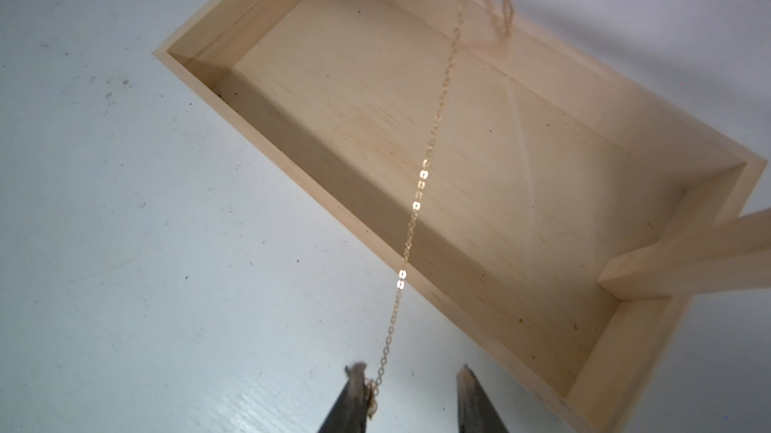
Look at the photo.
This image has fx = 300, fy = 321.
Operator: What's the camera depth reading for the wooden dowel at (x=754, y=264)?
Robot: About 89 millimetres.
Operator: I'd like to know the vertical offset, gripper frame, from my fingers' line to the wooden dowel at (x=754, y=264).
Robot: 36 millimetres up.
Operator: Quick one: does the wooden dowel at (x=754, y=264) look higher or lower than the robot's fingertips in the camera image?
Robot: Higher.
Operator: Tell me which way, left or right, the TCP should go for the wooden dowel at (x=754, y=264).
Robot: Right.
